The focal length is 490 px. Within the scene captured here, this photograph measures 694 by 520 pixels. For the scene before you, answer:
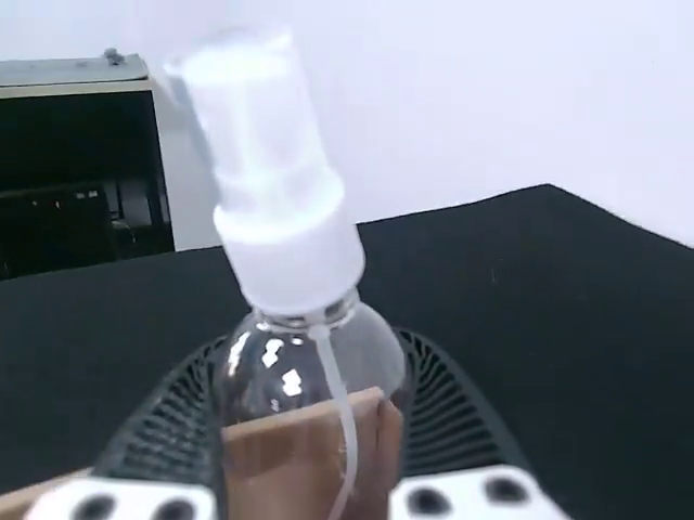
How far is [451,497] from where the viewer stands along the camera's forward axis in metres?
0.07

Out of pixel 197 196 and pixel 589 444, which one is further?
pixel 197 196

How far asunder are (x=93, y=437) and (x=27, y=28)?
190.7cm

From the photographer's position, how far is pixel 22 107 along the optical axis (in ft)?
5.02

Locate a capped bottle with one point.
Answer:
(291, 347)

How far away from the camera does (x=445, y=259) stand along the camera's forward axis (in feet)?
0.98

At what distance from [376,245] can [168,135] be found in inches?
62.19

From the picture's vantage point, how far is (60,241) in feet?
5.32

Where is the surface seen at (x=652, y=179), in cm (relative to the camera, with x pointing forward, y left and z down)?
(35.8, -22.6, -5.6)

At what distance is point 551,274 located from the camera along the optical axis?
0.934 ft

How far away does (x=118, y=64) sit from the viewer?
169.5 cm

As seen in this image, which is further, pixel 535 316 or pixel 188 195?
pixel 188 195

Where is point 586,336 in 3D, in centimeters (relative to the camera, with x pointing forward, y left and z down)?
(23.9, -11.9, 3.9)

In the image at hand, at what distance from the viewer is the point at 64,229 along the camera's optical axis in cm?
162.4

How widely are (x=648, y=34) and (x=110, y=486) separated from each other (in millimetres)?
401

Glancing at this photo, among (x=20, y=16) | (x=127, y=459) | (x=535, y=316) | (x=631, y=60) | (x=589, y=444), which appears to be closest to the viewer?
(x=127, y=459)

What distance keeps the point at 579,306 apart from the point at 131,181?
1753mm

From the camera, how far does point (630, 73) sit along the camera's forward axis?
1.158ft
